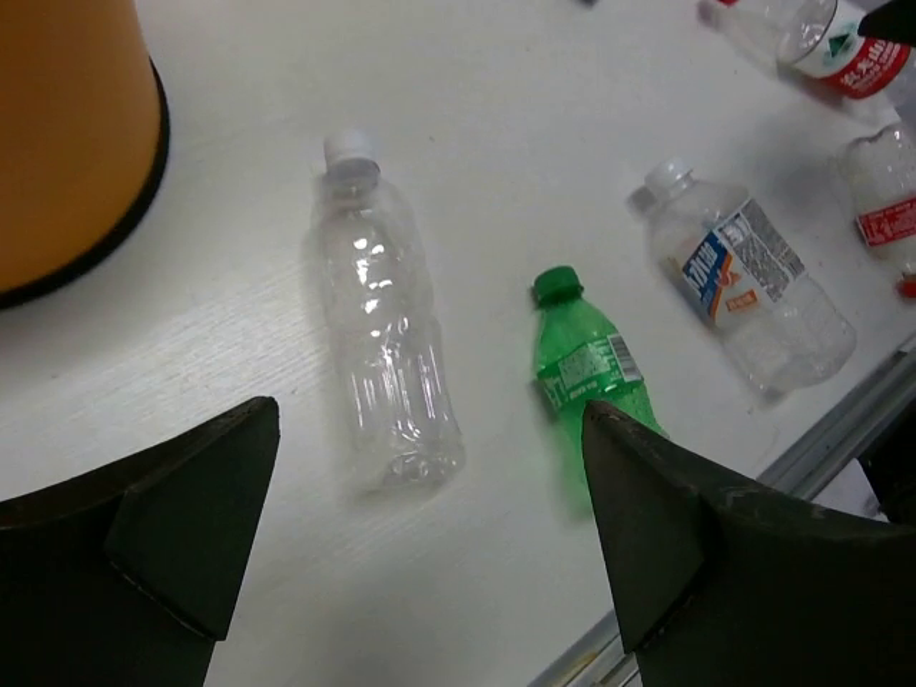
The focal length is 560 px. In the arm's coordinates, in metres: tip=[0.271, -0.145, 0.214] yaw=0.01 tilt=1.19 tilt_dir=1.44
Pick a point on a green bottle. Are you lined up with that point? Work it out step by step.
Green bottle: at (583, 361)
Where the gripper would land if lowered vertically: (327, 465)
Offset right in the picture ≈ 0.143 m
Offset up in the picture ≈ 0.064 m
Picture right, in the arm's axes = (cos(yaw), sin(yaw)) = (cos(0.01), sin(0.01)) = (1.000, 0.010)
Picture up, in the arm's axes = (-sin(yaw), cos(yaw)) = (-0.010, 1.000)
Move = offset right · picture right + offset up · picture up = 0.143 · (1.000, 0.010) + 0.064 · (-0.010, 1.000) = (0.142, 0.065) m
New position = tip + move = (0.271, -0.145) + (0.142, 0.065) = (0.413, -0.080) m
Length of the move = √(0.142² + 0.065²) = 0.156 m
Lined up (within 0.02 m)? 0.156 ≥ 0.02, so no
